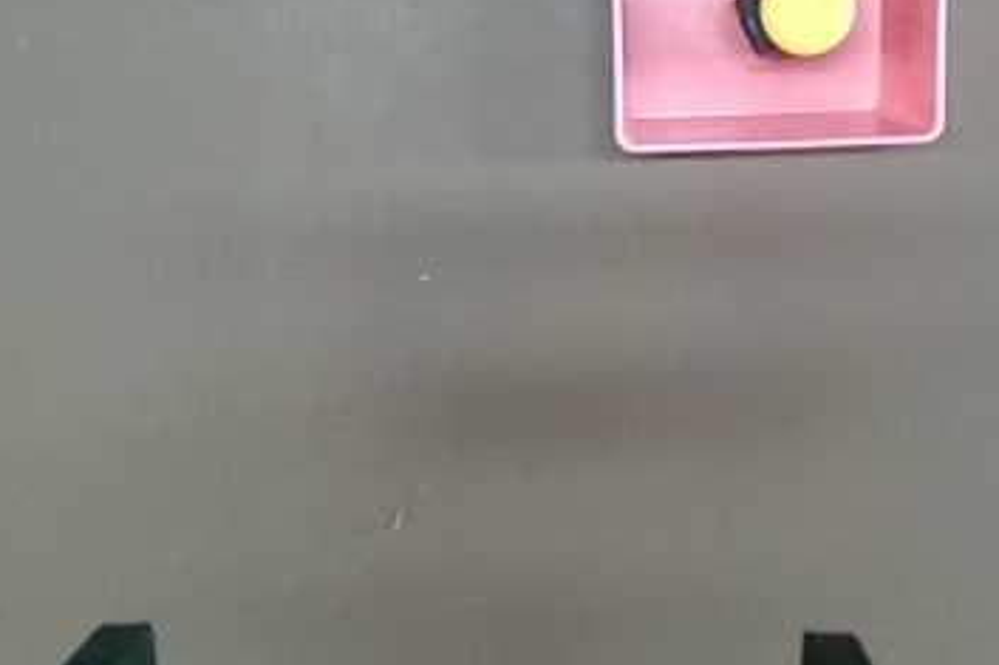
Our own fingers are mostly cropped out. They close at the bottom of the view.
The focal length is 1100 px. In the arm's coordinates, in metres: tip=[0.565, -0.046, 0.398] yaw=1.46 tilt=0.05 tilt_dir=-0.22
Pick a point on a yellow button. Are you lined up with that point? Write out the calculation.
Yellow button: at (810, 1)
Where the gripper would land: (537, 248)
Gap right in the picture: about 0.117 m
Gap up in the picture: about 0.117 m
Picture right, in the arm's axes = (cos(yaw), sin(yaw)) = (cos(1.46), sin(1.46)) = (0.111, 0.994)
Picture up, in the arm's axes = (-sin(yaw), cos(yaw)) = (-0.994, 0.111)
Move = gap right * picture right + gap up * picture up = 0.117 * (0.111, 0.994) + 0.117 * (-0.994, 0.111) = (-0.103, 0.129) m
New position = tip + move = (0.565, -0.046) + (-0.103, 0.129) = (0.462, 0.083) m
Distance to move = sqrt((-0.103)^2 + 0.129^2) = 0.165 m
Lined up (within 0.02 m)? 0.165 >= 0.02, so no
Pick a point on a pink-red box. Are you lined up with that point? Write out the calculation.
Pink-red box: at (697, 94)
Where the gripper would land: (537, 248)
Gap right in the picture: about 0.081 m
Gap up in the picture: about 0.077 m
Picture right, in the arm's axes = (cos(yaw), sin(yaw)) = (cos(1.46), sin(1.46)) = (0.111, 0.994)
Picture up, in the arm's axes = (-sin(yaw), cos(yaw)) = (-0.994, 0.111)
Move = gap right * picture right + gap up * picture up = 0.081 * (0.111, 0.994) + 0.077 * (-0.994, 0.111) = (-0.068, 0.089) m
New position = tip + move = (0.565, -0.046) + (-0.068, 0.089) = (0.497, 0.043) m
Distance to move = sqrt((-0.068)^2 + 0.089^2) = 0.112 m
Lined up (within 0.02 m)? 0.112 >= 0.02, so no
